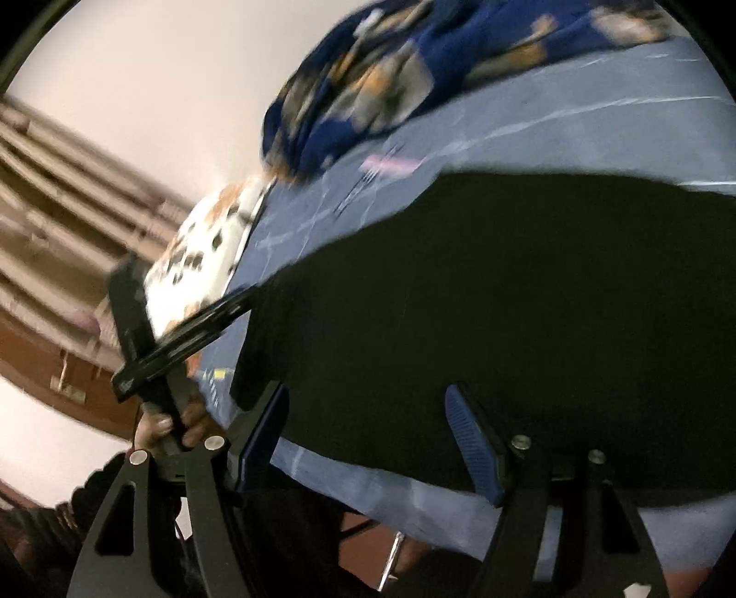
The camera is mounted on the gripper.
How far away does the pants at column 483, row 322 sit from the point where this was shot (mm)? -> approx. 156 mm
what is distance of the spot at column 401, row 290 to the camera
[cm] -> approx. 21 cm
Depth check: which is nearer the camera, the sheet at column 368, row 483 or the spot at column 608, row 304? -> the spot at column 608, row 304
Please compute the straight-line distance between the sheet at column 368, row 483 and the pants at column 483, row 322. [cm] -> approx. 13 cm
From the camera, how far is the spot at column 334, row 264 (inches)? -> approx. 11 in
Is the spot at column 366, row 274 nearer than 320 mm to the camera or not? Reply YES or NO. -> YES
